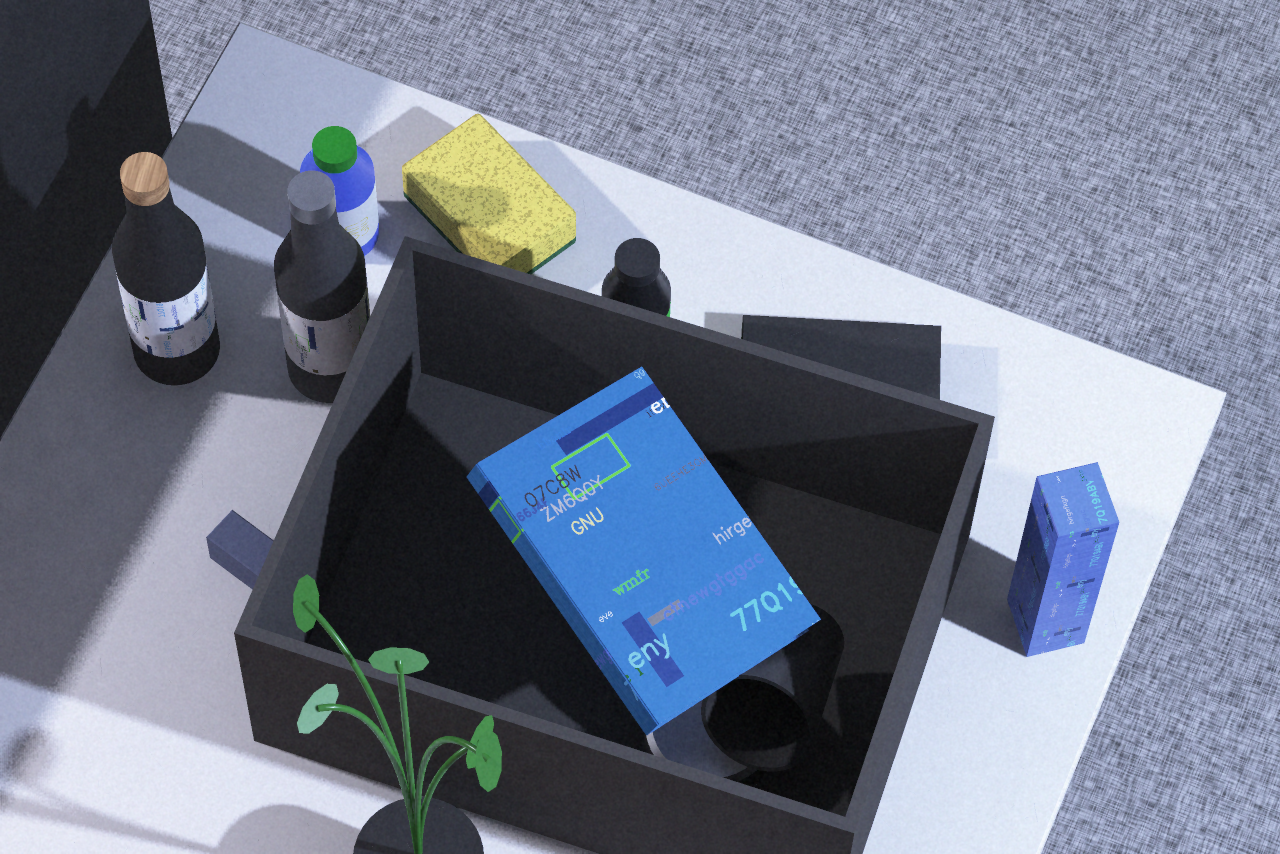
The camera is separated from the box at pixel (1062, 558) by 240 centimetres.
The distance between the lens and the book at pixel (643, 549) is 238 centimetres.
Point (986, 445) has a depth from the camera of 243 centimetres.
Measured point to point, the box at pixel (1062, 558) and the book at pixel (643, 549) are 26 centimetres apart.
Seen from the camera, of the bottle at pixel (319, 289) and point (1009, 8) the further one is point (1009, 8).
